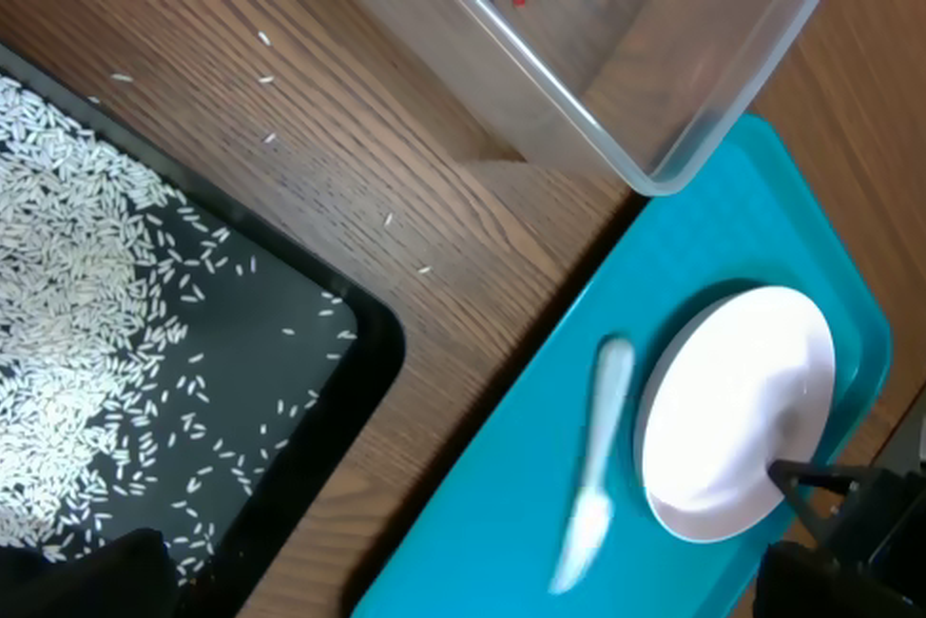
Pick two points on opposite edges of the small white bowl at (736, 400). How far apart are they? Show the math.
True span ≈ 18.9 cm
Opposite edges: (657, 517), (811, 300)
Apparent span = √((811 - 657)² + (517 - 300)²) = 266 px
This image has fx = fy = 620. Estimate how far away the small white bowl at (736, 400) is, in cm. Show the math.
Depth = focal length × true span / apparent span = 620 × 18.9 / 266 = 44.1 cm
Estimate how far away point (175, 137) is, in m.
0.251
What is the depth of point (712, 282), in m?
0.404
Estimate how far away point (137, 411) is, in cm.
26.9
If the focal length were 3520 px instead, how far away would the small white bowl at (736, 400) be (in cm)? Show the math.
Depth = focal length × true span / apparent span = 3520 × 18.9 / 266 = 250.1 cm
